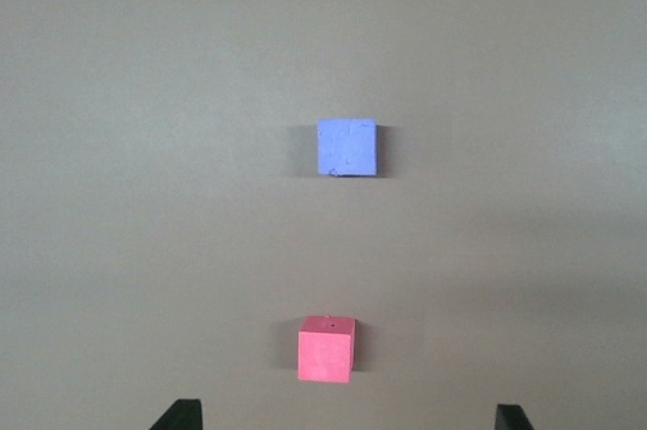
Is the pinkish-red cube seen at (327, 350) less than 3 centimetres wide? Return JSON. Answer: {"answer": false}
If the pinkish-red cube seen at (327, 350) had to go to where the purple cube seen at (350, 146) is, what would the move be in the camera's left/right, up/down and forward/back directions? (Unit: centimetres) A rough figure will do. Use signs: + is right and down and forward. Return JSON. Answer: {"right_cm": 3, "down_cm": -23, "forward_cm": -4}
